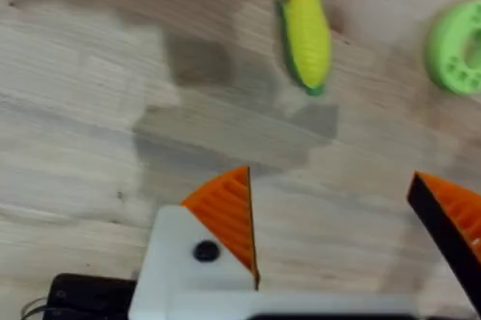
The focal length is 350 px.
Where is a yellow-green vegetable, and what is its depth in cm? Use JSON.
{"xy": [305, 40], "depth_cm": 28.6}
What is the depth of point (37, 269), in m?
0.318
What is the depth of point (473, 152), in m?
0.426
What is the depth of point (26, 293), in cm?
32.4
